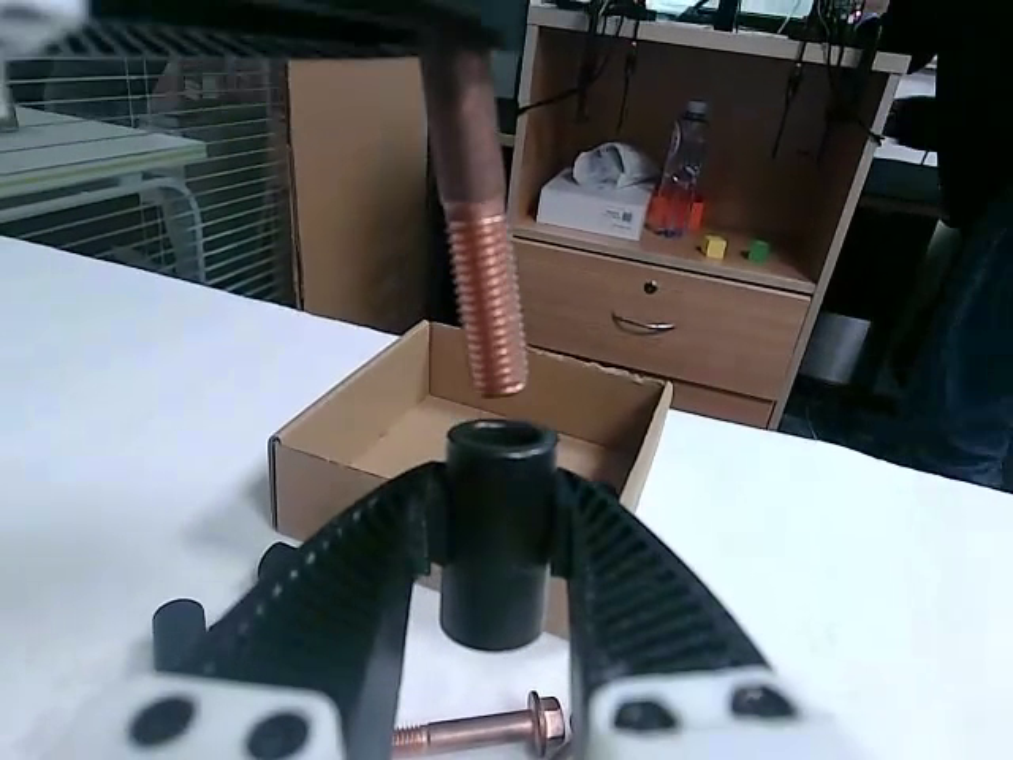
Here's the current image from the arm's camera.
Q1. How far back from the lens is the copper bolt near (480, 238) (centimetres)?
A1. The depth of the copper bolt near (480, 238) is 10.1cm.

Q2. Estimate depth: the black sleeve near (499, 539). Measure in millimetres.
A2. Looking through the camera, the black sleeve near (499, 539) is about 125mm away.

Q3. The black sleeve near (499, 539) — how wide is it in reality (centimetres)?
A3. The black sleeve near (499, 539) measures 1.9cm across.

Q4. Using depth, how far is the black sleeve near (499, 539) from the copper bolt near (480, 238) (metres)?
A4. The copper bolt near (480, 238) lies at a distance from the black sleeve near (499, 539) of about 0.054m.

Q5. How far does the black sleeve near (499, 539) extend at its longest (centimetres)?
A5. The length of the black sleeve near (499, 539) is about 4.3cm.

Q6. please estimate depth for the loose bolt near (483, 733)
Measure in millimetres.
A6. The estimated depth of the loose bolt near (483, 733) from the camera is 238mm.

